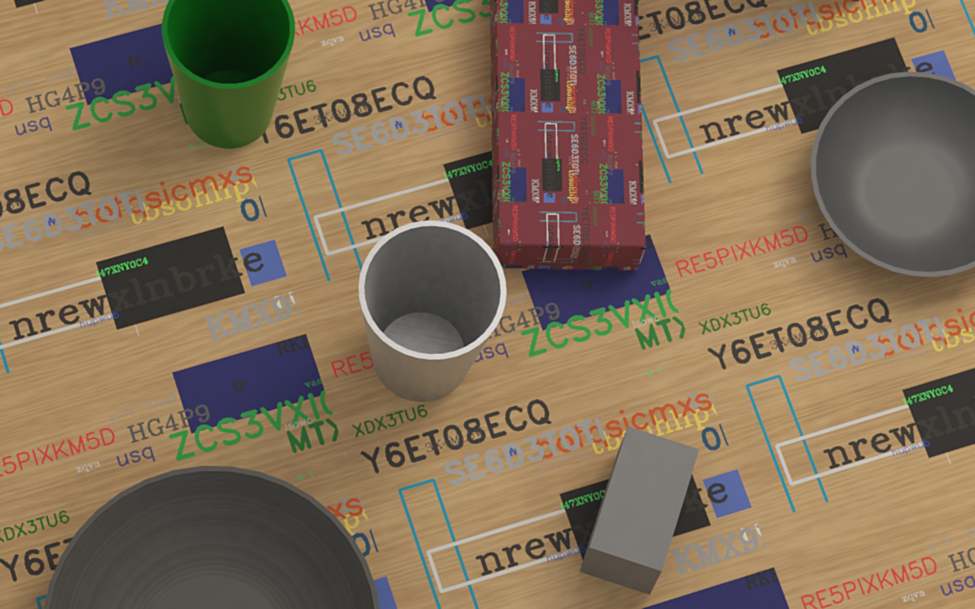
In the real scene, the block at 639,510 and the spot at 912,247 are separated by 0.25m, point to point.
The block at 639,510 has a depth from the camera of 1.73m.
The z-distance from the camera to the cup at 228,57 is 1.84m.
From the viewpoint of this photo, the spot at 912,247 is 1.85m away.
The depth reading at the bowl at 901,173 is 1.87m.
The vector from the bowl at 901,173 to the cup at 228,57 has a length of 0.41m.
